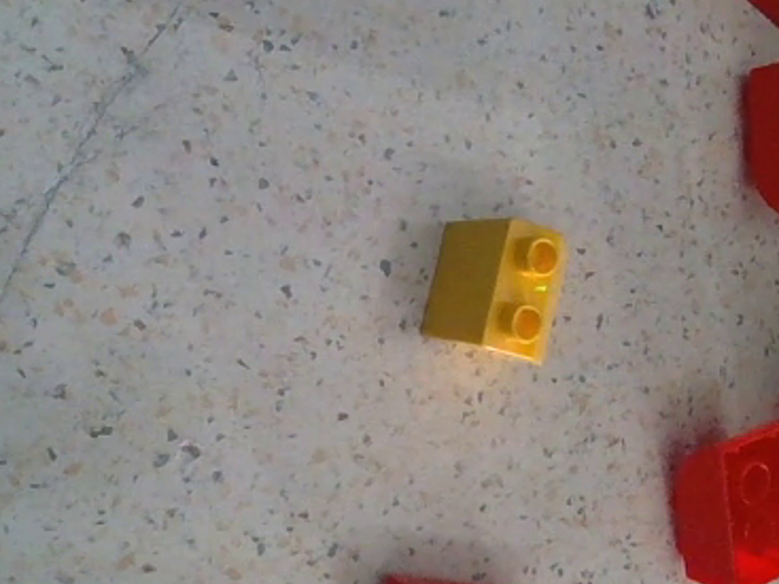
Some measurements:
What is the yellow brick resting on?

a pale speckled surface

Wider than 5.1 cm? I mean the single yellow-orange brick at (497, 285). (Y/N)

N

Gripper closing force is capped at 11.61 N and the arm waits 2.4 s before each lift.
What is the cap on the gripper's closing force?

11.61 N

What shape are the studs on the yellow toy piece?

round, like short cylinders

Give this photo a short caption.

Yellow toy brick with red pieces nearby

